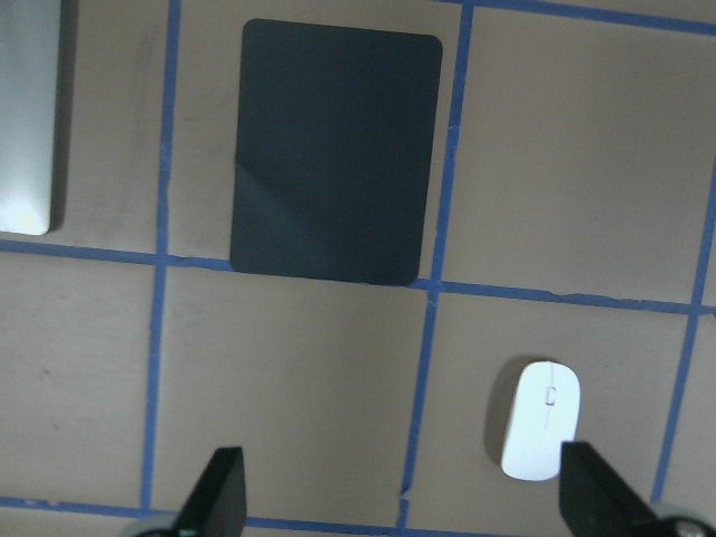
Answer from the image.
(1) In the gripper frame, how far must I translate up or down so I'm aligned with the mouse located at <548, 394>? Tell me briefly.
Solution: Move 8.8 cm down.
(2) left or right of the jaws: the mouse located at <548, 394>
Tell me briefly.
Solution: Right!
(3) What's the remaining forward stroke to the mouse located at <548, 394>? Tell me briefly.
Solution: I'd say 29.7 cm.
